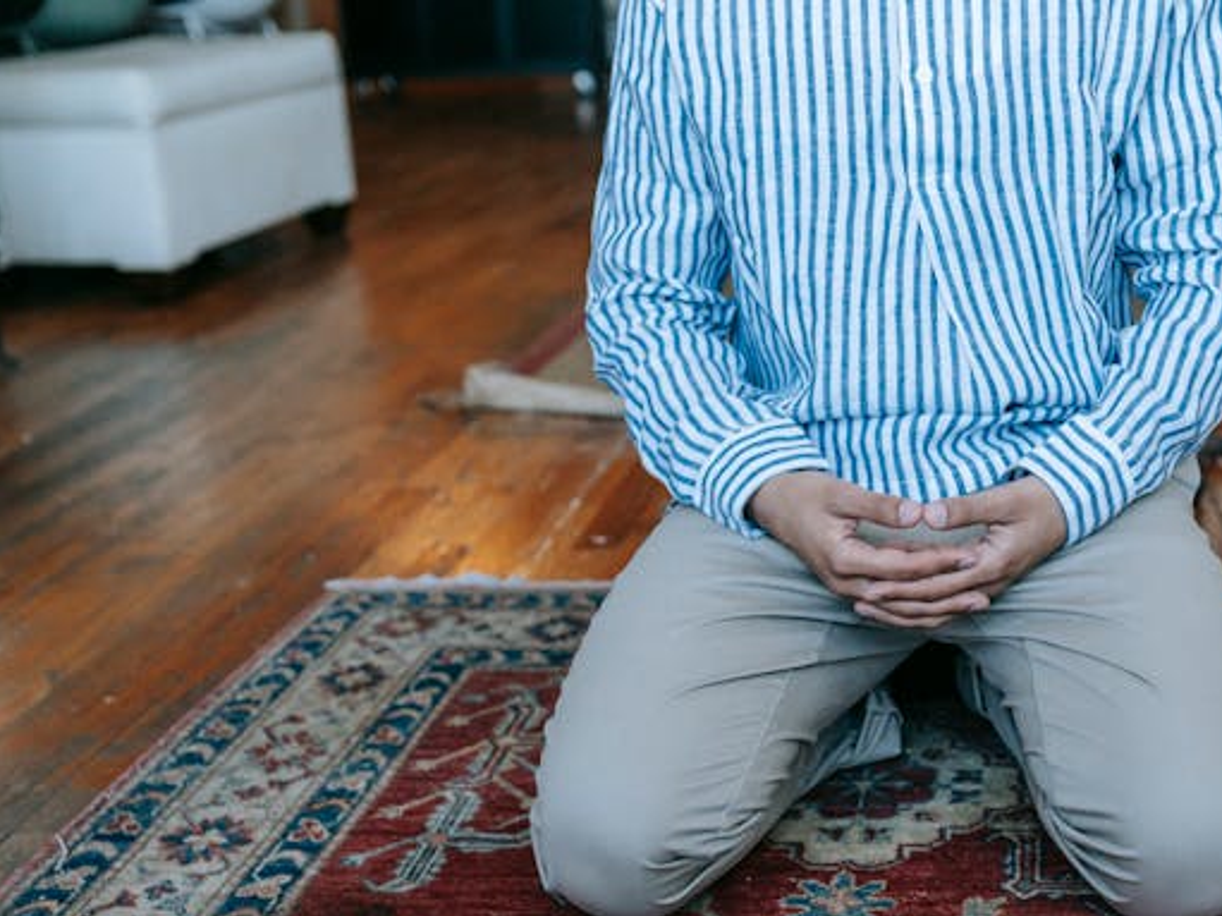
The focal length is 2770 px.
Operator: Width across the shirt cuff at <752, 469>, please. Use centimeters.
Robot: 10 centimeters.
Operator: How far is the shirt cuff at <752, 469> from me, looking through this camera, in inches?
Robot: 82 inches.
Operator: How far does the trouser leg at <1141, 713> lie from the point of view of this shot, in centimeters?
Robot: 198 centimeters.
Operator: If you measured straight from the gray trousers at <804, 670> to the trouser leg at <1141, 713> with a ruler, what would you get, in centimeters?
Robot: 26 centimeters.
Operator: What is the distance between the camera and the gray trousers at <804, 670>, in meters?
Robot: 2.09 meters.
